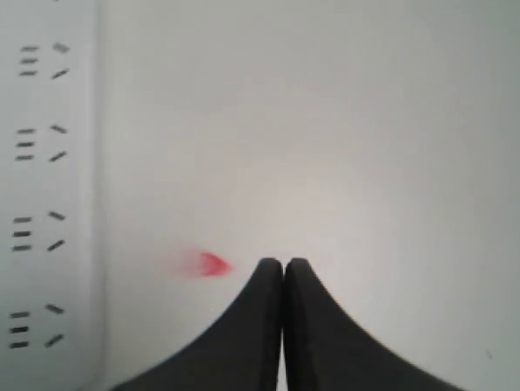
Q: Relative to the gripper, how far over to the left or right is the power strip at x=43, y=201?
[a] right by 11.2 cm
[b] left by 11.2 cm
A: b
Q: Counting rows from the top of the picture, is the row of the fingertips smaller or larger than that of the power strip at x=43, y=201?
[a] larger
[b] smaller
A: a
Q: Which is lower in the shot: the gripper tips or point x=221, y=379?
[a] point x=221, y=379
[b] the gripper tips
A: a
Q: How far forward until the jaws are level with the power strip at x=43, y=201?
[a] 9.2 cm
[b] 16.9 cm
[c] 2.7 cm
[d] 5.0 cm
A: a
